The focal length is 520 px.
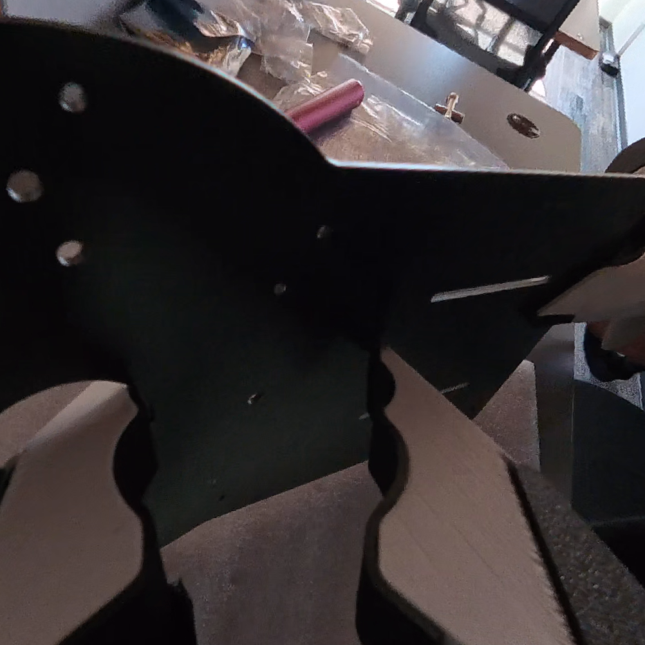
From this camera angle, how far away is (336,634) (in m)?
0.177

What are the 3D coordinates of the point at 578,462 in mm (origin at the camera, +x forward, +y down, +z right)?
(1204, 334, 569)

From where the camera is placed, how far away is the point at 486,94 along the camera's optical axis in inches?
21.97

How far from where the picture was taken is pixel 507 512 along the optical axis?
0.268 feet

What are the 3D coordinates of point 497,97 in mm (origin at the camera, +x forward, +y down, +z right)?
(565, -208, 164)

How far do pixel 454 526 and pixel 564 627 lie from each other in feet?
0.062

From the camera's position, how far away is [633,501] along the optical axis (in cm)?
120.9

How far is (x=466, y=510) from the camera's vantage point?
0.267 feet

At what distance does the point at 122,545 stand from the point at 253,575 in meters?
0.127

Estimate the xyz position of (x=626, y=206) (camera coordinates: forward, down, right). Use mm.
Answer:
(195, -36, 100)

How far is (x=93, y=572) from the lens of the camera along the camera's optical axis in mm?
64

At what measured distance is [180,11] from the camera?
14.64 inches

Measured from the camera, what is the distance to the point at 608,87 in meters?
4.652

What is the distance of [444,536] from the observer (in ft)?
0.249
